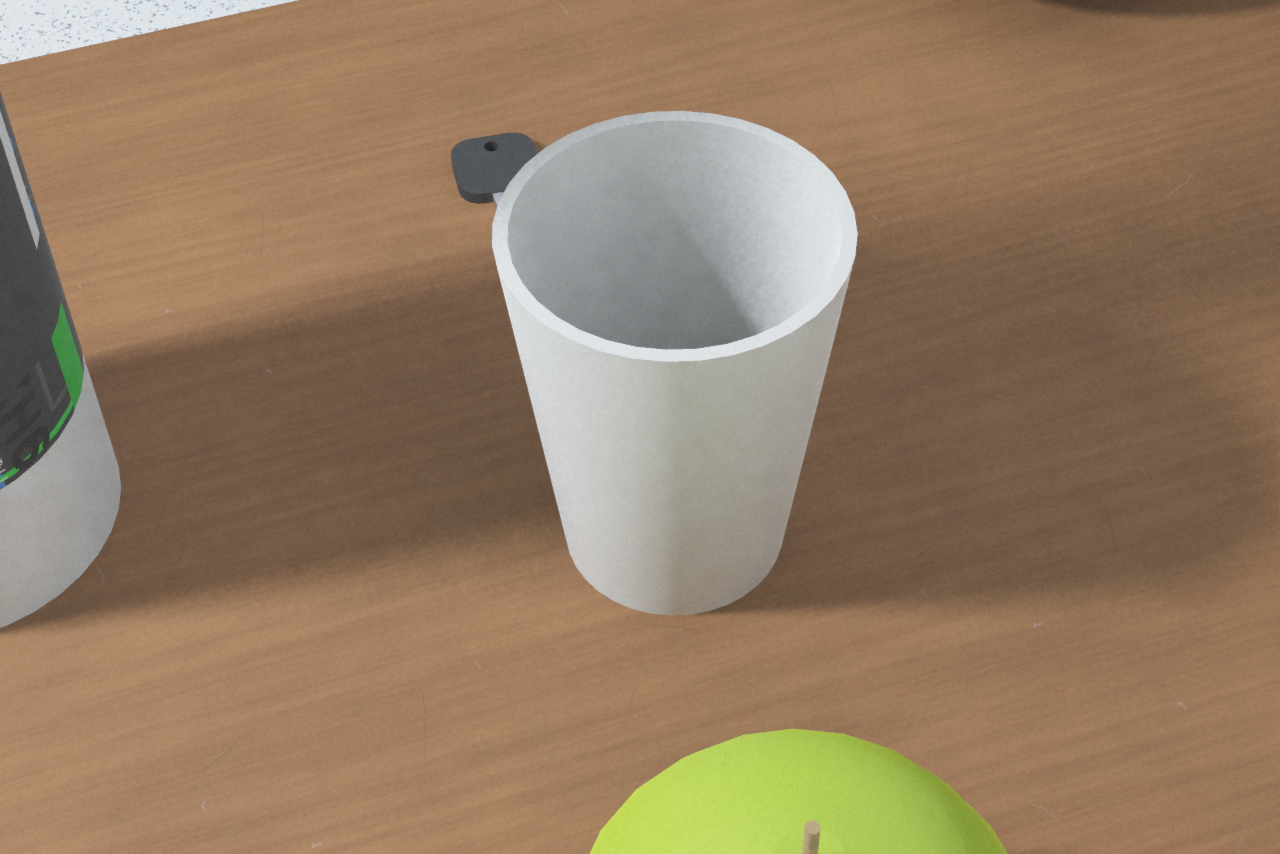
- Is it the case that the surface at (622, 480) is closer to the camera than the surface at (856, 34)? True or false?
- true
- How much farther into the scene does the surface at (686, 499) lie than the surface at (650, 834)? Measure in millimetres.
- The surface at (686, 499) is farther by 76 millimetres.
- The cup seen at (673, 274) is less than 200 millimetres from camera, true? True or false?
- false
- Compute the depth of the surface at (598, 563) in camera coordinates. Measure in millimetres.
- 441 millimetres, roughly.
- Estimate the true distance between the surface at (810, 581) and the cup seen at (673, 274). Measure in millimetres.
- Roughly 75 millimetres in a straight line.
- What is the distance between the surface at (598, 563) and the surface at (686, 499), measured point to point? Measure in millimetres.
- 40 millimetres
